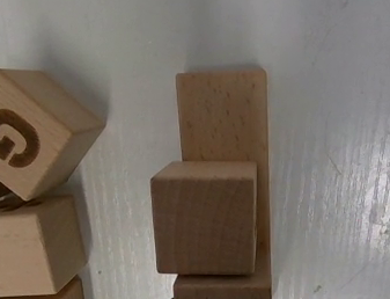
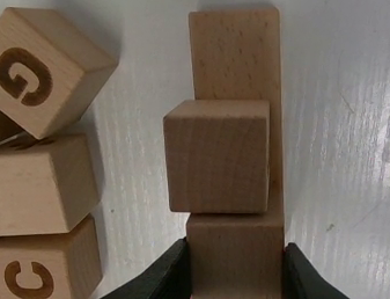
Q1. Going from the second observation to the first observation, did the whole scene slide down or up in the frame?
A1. down

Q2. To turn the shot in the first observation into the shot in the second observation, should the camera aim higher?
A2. no

